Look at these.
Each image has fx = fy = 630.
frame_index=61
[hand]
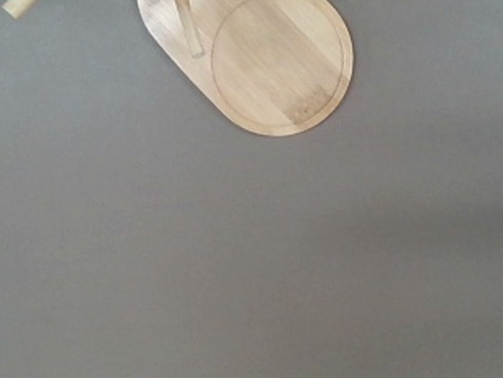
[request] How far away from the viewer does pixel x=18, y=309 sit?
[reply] 630 mm
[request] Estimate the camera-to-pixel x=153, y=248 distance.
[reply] 616 mm
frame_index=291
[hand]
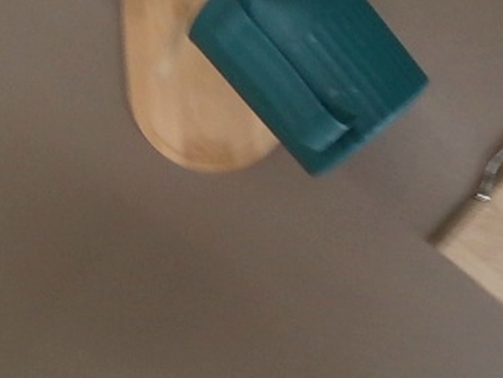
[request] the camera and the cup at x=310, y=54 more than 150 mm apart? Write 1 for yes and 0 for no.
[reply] 1
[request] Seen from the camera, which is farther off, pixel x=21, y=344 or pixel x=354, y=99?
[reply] pixel x=21, y=344
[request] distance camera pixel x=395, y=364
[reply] 663 mm
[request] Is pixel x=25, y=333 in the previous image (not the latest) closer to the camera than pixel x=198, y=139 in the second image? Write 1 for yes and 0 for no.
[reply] 0
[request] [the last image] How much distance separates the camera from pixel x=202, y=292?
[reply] 602 mm
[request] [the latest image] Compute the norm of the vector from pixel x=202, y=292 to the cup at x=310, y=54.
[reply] 372 mm
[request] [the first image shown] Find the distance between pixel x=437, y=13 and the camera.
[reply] 573 mm
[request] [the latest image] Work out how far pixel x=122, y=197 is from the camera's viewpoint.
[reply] 558 mm
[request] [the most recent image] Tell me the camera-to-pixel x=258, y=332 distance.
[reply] 625 mm
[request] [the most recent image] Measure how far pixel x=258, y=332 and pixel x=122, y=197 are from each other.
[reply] 193 mm
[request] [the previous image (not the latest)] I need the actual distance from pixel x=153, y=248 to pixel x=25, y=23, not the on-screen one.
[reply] 242 mm
